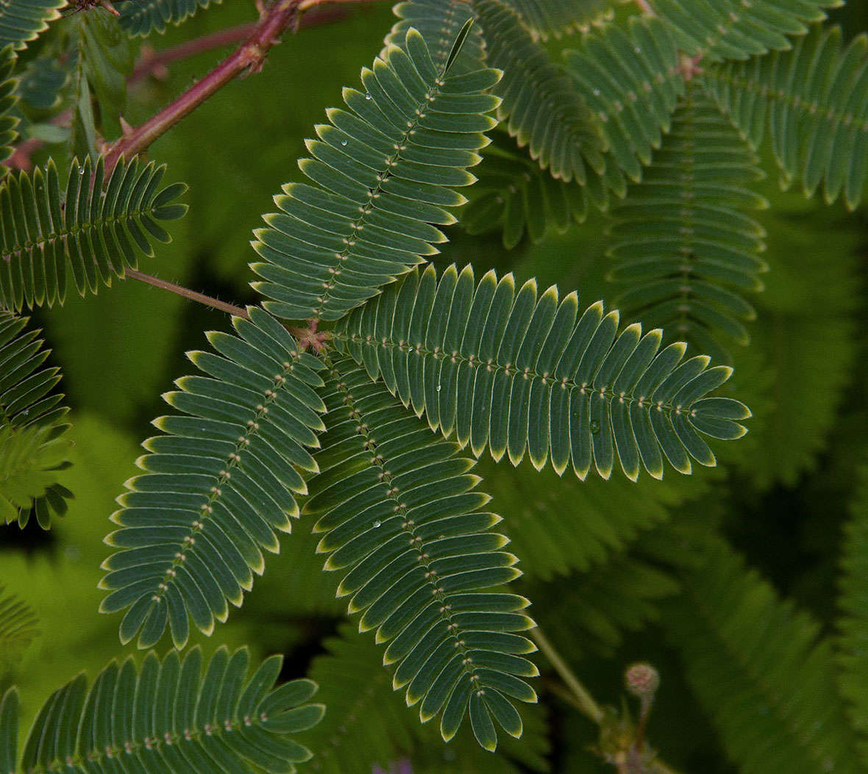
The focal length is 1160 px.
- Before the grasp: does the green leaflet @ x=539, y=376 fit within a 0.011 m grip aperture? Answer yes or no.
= no
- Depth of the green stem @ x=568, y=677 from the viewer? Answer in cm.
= 17.7
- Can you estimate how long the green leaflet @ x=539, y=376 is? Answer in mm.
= 52
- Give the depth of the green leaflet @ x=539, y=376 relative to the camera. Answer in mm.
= 144
